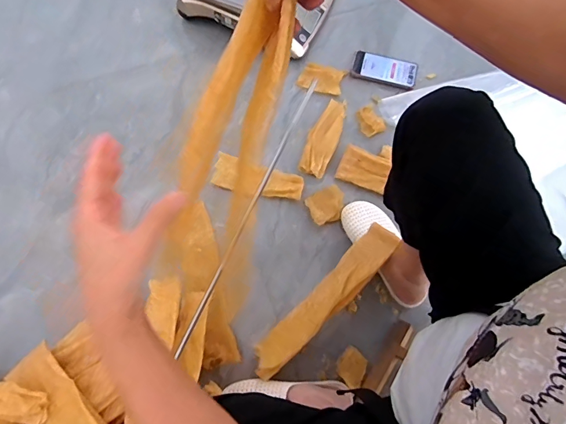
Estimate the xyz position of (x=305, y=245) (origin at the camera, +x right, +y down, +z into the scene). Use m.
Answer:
(0.049, 0.072, 0.832)

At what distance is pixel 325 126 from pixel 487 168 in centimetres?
47.6

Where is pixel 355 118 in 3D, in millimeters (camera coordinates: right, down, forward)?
(169, -219, 903)

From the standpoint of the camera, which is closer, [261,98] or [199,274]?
[261,98]

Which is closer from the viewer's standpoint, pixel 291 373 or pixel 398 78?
pixel 291 373

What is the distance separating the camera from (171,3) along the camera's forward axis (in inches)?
39.45

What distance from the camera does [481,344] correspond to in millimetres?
324

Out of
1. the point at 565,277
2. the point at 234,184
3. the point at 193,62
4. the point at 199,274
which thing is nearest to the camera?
the point at 565,277

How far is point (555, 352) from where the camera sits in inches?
9.90

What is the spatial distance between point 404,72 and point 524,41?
0.655 metres

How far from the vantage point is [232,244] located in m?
0.816

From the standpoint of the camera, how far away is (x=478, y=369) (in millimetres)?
292

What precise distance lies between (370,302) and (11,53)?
3.248 ft

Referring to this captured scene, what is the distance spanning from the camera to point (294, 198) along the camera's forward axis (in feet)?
2.721

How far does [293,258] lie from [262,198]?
0.488 feet

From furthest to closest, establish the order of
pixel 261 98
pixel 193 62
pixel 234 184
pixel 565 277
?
pixel 193 62 > pixel 234 184 > pixel 261 98 > pixel 565 277

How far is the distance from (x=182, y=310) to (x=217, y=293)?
86mm

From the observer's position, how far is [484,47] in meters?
0.348

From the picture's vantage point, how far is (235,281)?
79.4 centimetres

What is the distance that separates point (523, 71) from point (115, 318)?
40.8cm

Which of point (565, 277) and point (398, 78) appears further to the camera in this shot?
point (398, 78)

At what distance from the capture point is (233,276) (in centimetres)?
79.6

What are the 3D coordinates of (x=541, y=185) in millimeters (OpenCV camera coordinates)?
(574, -58, 855)
